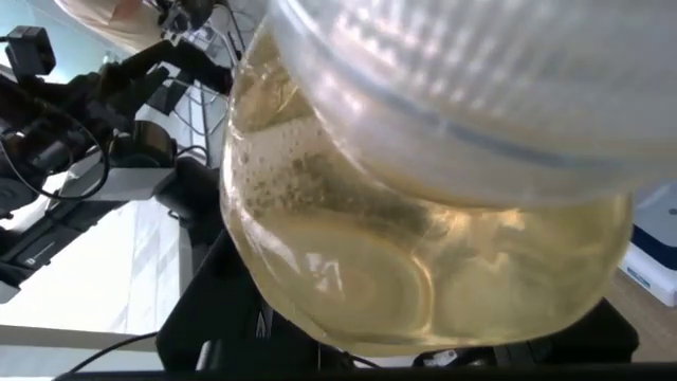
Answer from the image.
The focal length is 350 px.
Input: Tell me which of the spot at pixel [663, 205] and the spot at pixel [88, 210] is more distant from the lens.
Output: The spot at pixel [88, 210]
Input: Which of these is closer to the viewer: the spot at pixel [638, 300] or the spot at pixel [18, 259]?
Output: The spot at pixel [638, 300]
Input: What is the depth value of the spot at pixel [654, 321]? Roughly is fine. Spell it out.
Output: Twenty-seven centimetres
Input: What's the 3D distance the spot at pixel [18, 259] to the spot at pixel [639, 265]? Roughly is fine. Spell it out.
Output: Seventy centimetres
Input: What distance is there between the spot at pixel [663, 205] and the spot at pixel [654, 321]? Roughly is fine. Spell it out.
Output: Nine centimetres
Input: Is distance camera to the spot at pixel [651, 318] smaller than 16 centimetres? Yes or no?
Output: No
